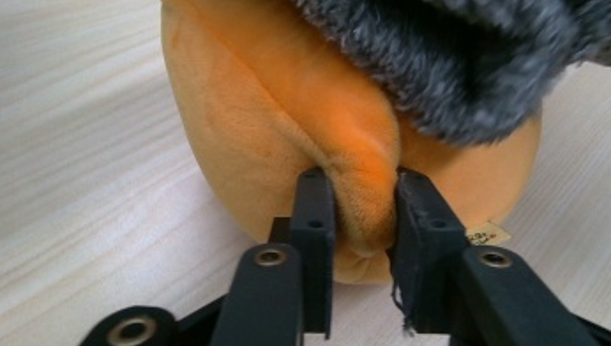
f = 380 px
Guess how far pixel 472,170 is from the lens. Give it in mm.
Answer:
111
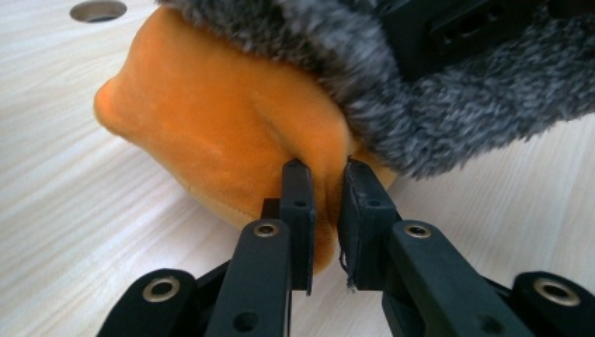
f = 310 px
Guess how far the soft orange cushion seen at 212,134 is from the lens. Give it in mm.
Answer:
98
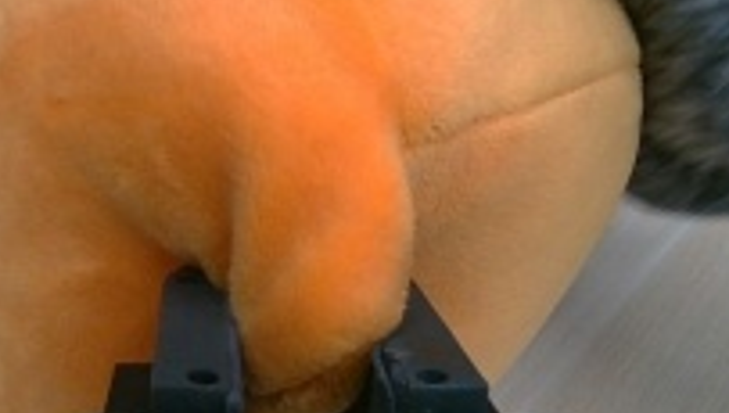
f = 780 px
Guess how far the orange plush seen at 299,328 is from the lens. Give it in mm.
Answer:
83
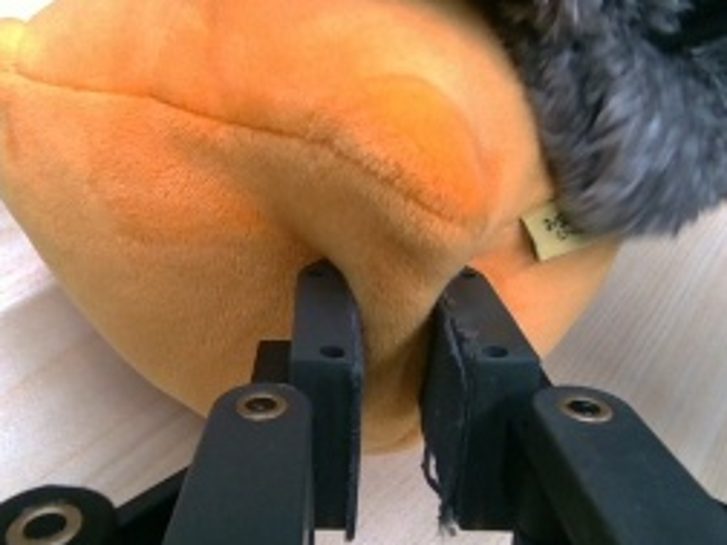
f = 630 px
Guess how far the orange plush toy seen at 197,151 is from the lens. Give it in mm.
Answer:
94
